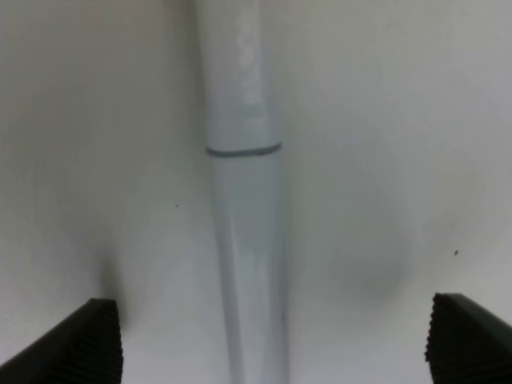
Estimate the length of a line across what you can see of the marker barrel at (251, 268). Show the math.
Real span ≈ 1.5 cm
Edges: (221, 269), (283, 267)
Span in the image = sqrt((283 - 221)^2 + (269 - 267)^2) = 62 px
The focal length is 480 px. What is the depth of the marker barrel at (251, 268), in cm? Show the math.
Distance from the camera = focal length * real span / span in the image = 480 * 1.5 / 62 = 11.6 cm
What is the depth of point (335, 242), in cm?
11.4
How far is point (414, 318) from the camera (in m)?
0.13
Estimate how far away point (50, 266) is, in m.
0.11
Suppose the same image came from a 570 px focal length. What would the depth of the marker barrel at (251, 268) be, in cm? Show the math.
Distance from the camera = focal length * real span / span in the image = 570 * 1.5 / 62 = 13.8 cm
